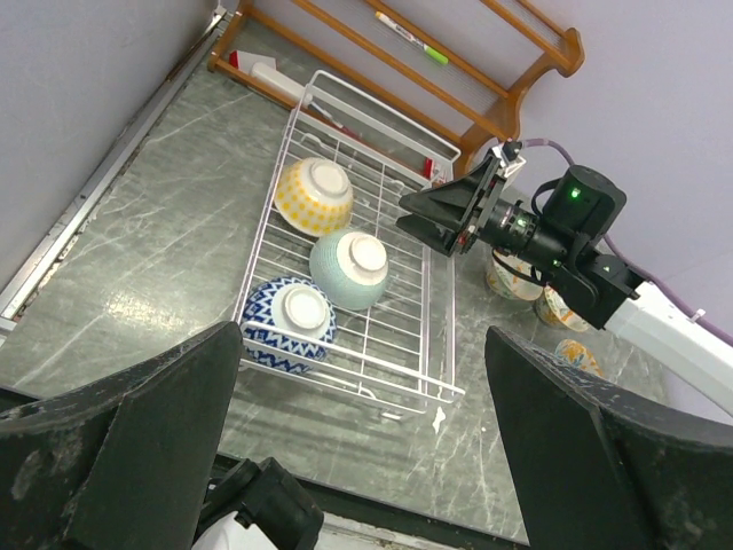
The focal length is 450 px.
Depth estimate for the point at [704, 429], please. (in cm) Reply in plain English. In this image, the depth of the point at [704, 429] is roughly 6.8 cm.
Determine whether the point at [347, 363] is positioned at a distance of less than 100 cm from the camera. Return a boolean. True
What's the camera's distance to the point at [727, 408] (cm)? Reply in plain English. The z-distance from the camera to the point at [727, 408] is 43.8 cm.
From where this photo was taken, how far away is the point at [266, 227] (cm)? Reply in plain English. The point at [266, 227] appears at a camera distance of 62.7 cm.
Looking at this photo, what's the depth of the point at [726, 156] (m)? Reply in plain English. The z-distance from the camera to the point at [726, 156] is 0.847 m.
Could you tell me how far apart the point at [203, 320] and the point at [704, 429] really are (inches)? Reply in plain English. The 3D distance between the point at [203, 320] and the point at [704, 429] comes to 20.4 in.
